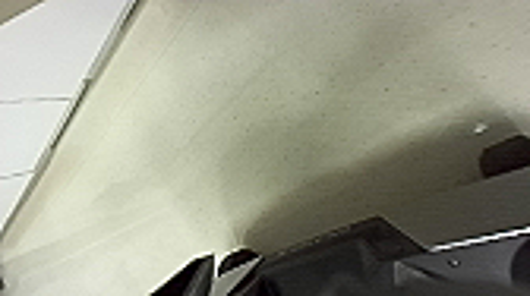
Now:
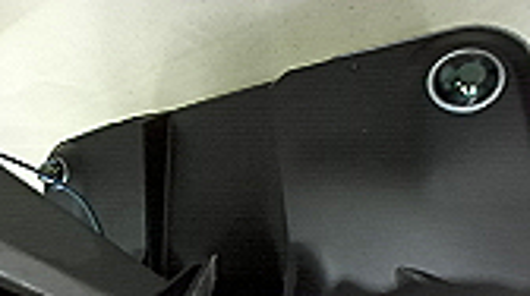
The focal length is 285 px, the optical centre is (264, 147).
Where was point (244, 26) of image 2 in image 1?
[282, 133]
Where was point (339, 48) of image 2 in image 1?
[386, 134]
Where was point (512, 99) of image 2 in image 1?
out of view
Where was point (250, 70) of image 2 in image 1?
[304, 172]
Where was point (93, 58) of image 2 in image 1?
[158, 188]
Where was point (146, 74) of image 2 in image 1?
[209, 193]
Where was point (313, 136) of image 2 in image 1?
out of view
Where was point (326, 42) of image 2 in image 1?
[370, 130]
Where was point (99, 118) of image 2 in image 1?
[183, 238]
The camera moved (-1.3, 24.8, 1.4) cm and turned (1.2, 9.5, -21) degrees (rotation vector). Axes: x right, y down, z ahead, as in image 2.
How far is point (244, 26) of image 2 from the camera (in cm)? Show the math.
Same point in image 1: (282, 133)
Lens distortion: small
With the camera's turn undone = (282, 133) rotated by (-1.2, -9.5, 21) degrees = (238, 138)
Disparity in y = 138 - 26 = 112 px
Pixels from centre = 138 - 147 = -9 px
Depth = (focal length * move down - pixels from centre * move ahead) / disparity = (285 * 24.8 - (-9) * 1.4) / 112 = (7068 - (-12.6)) / 112 = 7080.6 / 112 = 63.2 cm
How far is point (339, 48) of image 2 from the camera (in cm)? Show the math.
Same point in image 1: (386, 134)
Lens distortion: small
With the camera's turn undone = (386, 134) rotated by (-1.2, -9.5, 21) degrees = (330, 174)
Disparity in y = 174 - 48 = 126 px
Pixels from centre = 174 - 147 = 27 px
Depth = (focal length * move down - pixels from centre * move ahead) / disparity = (285 * 24.8 - 27 * 1.4) / 126 = (7068 - 37.8) / 126 = 7030.2 / 126 = 55.8 cm
